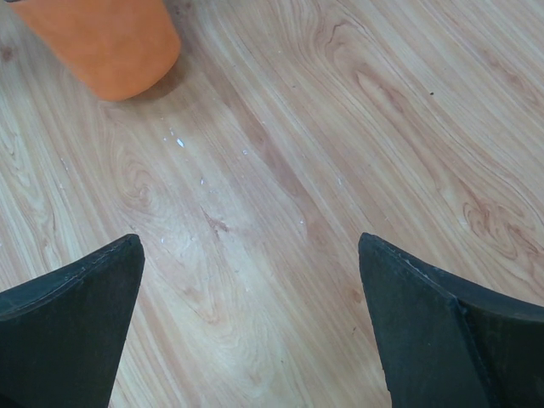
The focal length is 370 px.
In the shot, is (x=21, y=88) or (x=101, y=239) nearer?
(x=101, y=239)

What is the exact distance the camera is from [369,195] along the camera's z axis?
0.27m

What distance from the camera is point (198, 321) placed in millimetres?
261

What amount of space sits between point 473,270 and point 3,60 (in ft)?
1.41

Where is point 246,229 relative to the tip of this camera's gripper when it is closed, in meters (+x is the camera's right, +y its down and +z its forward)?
(-0.004, 0.002, 0.121)

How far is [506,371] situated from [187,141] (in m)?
0.26

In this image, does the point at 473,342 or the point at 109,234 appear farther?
the point at 109,234

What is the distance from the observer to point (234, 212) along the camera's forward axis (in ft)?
0.90

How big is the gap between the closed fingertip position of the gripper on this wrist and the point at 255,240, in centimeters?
12.0

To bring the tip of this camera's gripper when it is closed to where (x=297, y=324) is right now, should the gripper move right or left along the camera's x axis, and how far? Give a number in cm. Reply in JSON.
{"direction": "right", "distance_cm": 3.2}

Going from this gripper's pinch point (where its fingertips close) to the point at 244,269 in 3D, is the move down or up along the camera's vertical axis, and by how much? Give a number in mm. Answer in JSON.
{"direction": "down", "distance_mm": 30}

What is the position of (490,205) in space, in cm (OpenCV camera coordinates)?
(14.9, 0.1, 25.7)

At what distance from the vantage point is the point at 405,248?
0.26 metres

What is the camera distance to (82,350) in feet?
0.31

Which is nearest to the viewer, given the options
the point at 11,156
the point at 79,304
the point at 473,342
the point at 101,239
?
the point at 473,342

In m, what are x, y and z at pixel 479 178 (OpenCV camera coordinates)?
(0.144, -0.017, 0.260)

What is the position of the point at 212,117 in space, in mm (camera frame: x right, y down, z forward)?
(-48, -69, 289)

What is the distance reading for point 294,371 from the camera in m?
0.25

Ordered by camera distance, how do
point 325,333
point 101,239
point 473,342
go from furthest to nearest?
point 101,239, point 325,333, point 473,342

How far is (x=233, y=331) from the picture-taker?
0.846 feet

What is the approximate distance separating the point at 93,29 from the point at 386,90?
0.21 meters

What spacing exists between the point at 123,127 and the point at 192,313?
0.16 metres

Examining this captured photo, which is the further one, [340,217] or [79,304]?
[340,217]

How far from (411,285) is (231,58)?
25.1 centimetres

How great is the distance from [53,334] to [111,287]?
0.03 meters

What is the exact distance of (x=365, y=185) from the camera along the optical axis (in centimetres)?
26.8

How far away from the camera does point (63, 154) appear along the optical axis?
0.30m
